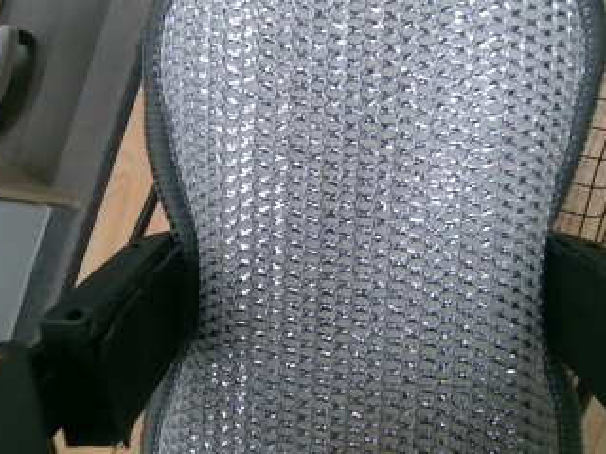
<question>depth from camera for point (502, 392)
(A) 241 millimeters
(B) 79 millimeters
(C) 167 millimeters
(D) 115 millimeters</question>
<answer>B</answer>
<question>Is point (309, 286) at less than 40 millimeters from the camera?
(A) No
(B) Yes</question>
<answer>A</answer>
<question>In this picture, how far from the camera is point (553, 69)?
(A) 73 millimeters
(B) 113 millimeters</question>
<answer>A</answer>
